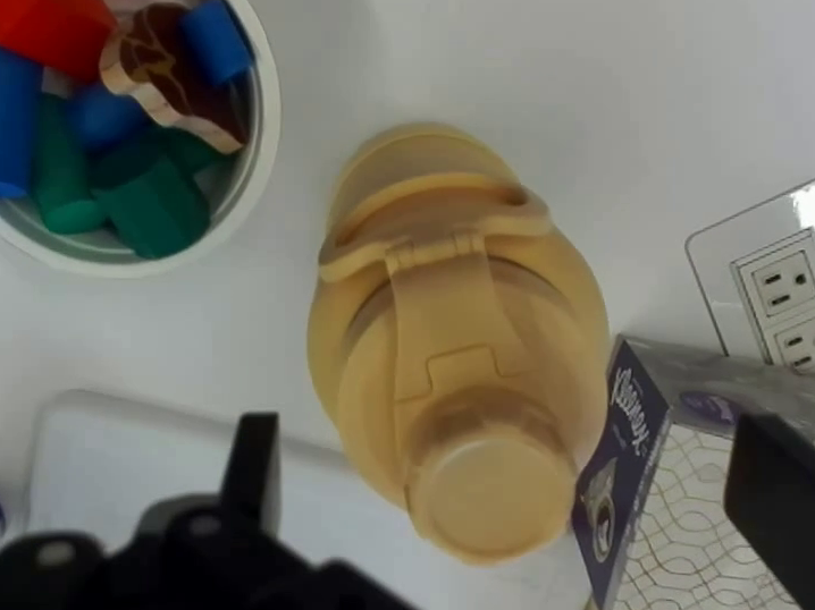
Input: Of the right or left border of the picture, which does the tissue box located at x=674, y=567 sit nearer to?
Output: right
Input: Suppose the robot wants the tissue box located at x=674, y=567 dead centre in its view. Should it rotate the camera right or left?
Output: right
